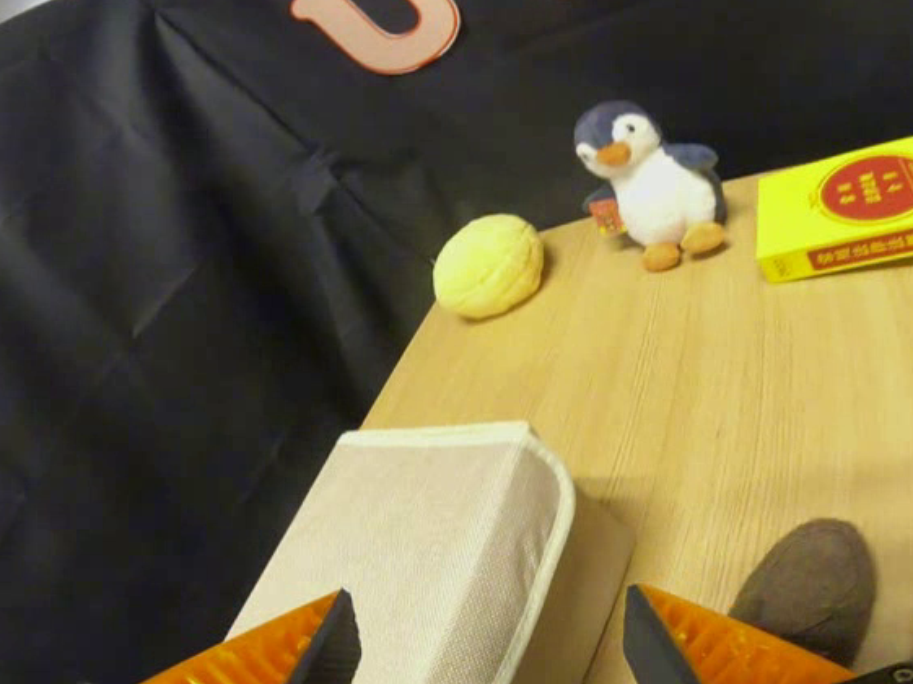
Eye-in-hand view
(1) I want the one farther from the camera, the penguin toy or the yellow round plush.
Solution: The yellow round plush.
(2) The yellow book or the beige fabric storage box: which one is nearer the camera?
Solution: The beige fabric storage box.
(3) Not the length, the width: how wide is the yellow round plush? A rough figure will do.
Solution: ~7 inches.
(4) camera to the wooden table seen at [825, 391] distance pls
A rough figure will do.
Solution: ~15 inches.
